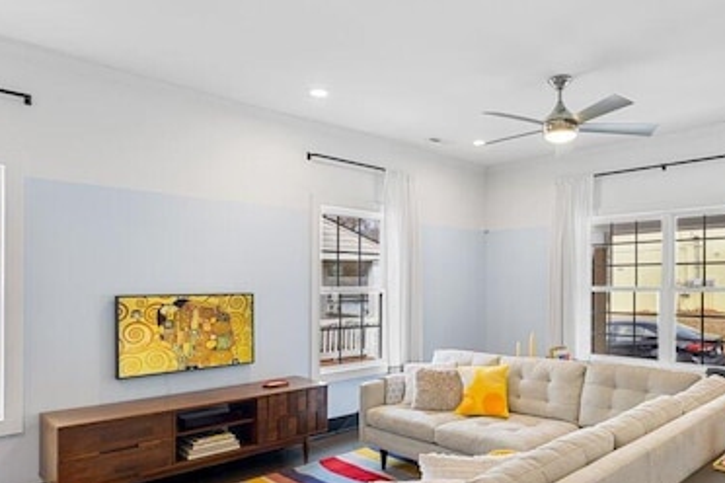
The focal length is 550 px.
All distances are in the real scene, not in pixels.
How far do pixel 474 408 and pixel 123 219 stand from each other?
9.22 feet

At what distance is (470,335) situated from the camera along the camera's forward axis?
631 centimetres

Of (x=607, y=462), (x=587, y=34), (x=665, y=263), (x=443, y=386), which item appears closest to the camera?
(x=607, y=462)

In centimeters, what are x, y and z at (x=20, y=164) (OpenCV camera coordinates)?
(-205, -45, 378)

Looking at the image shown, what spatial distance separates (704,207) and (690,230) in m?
0.27

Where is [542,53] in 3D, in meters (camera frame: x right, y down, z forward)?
(1.14, -1.17, 3.43)

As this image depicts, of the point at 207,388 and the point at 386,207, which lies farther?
the point at 386,207

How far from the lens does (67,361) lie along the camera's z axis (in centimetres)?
382

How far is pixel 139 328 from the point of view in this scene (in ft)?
13.3

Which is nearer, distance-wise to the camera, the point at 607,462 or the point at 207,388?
the point at 607,462

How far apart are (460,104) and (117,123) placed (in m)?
2.50

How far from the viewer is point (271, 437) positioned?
13.6 feet

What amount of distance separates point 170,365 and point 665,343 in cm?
438

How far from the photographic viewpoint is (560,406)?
146 inches

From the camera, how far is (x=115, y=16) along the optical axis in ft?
11.0

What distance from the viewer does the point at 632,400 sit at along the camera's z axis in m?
3.39

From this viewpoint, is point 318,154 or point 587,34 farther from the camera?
point 318,154

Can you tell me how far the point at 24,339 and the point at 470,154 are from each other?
437 cm

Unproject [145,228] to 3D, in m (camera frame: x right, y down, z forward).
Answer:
(-1.51, -0.07, 4.22)

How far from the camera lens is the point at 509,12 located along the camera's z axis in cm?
298

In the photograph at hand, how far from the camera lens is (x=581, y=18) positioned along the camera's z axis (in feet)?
9.78

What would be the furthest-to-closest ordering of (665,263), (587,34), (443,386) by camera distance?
(665,263) → (443,386) → (587,34)

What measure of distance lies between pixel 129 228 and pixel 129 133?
0.67 m
